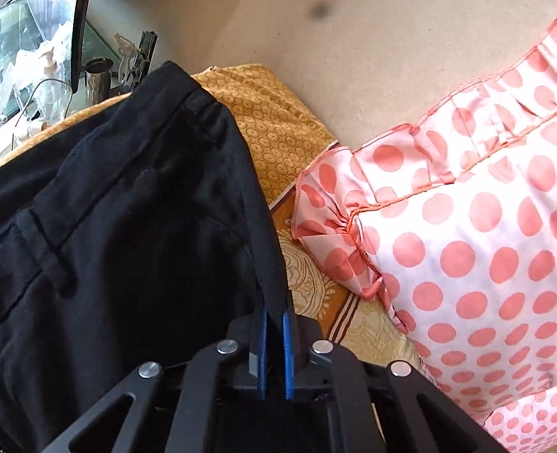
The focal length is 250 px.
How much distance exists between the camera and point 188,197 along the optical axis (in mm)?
144

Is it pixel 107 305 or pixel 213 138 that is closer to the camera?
pixel 107 305

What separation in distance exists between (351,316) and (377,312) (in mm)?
38

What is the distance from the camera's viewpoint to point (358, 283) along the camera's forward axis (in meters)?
0.200

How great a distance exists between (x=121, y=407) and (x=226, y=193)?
12.8 cm

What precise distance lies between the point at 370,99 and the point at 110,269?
11.06 inches

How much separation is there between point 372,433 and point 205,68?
44.5cm

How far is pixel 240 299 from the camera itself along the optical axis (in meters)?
0.138

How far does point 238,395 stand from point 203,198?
0.377 feet

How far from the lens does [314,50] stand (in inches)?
9.56

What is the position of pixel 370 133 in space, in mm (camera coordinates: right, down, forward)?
(104, -107, 262)

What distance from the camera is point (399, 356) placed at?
0.218 m

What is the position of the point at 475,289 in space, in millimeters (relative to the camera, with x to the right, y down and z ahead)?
(152, 47, 147)

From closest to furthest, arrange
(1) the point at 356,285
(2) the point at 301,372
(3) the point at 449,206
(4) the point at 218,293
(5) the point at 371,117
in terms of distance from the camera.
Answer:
(2) the point at 301,372, (4) the point at 218,293, (3) the point at 449,206, (1) the point at 356,285, (5) the point at 371,117

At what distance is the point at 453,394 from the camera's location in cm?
19.8

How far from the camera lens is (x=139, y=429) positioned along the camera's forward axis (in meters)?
0.039

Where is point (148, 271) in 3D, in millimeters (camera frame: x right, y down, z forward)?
(-65, 22, 113)

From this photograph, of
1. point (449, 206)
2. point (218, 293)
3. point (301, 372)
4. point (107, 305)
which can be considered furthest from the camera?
point (449, 206)

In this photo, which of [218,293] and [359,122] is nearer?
[218,293]

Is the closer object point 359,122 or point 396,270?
point 396,270

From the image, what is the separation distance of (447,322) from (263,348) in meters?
0.180

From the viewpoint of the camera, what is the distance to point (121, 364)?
0.086 m

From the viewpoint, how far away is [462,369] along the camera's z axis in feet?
0.581
